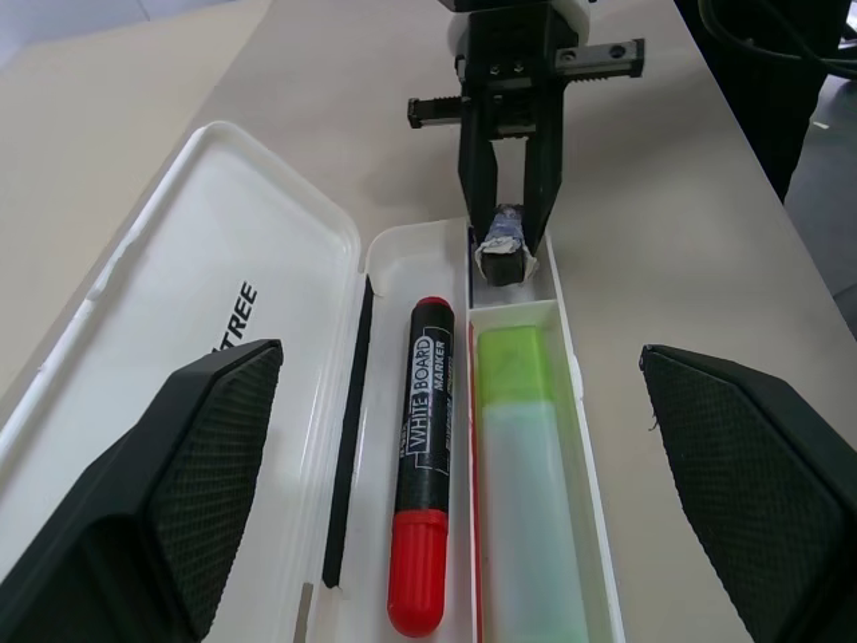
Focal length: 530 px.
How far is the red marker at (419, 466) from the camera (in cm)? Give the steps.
Actual size ≈ 1.7 cm
Edges: (400, 466), (449, 468)
Apparent size = √((449 − 400)² + (468 − 466)²) = 49 px
Depth = focal length × actual size / apparent size = 530 × 1.7 / 49 = 18.4 cm
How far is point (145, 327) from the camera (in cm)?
14.8
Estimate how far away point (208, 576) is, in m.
0.069
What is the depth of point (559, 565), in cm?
16.1
